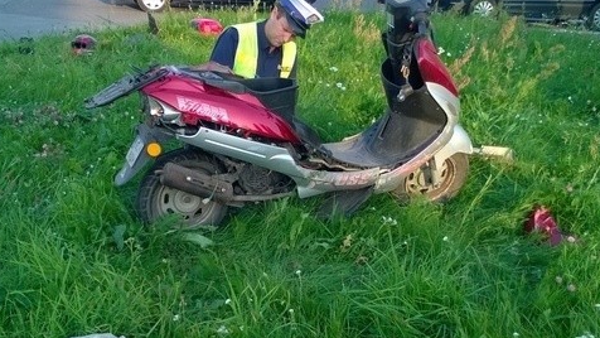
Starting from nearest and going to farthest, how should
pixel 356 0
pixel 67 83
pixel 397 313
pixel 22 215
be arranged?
pixel 397 313 → pixel 22 215 → pixel 67 83 → pixel 356 0

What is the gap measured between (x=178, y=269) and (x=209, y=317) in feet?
1.66

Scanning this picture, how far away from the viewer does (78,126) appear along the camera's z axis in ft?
17.5

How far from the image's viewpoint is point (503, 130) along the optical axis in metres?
5.49

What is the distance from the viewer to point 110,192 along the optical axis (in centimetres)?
418

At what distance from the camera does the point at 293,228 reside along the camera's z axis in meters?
3.90

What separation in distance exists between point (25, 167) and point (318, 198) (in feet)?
5.99

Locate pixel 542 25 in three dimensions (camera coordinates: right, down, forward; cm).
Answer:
(373, -220, 1164)

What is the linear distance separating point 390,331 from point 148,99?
162 cm

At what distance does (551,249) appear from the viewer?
12.7ft

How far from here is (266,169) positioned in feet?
13.3

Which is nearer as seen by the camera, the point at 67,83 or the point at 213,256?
the point at 213,256

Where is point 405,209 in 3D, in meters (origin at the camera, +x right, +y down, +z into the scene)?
(0.59, 0.23, 4.20)

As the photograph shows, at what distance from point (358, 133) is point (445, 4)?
8006 mm

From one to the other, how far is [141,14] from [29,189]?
33.2 feet

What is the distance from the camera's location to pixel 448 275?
11.2 feet

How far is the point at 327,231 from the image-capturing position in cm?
402

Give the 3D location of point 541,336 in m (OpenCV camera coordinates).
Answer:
(0.97, 0.67, 3.06)

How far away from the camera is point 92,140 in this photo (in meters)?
5.11

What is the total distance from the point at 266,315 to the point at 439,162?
1.82 m

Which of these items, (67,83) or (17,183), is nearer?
(17,183)

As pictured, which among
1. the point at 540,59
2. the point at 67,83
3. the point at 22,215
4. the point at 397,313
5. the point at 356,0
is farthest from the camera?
the point at 356,0

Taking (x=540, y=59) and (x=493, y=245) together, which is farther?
(x=540, y=59)
